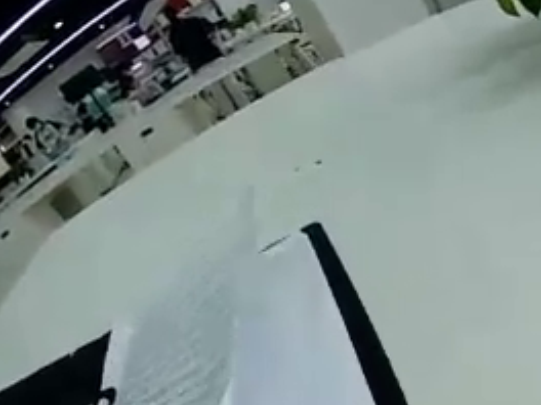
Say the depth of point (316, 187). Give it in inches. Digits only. 18.7
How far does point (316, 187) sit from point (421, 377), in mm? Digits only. 287
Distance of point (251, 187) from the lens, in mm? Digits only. 575
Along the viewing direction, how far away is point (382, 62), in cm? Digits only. 81.4
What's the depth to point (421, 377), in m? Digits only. 0.209
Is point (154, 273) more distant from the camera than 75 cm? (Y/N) N.
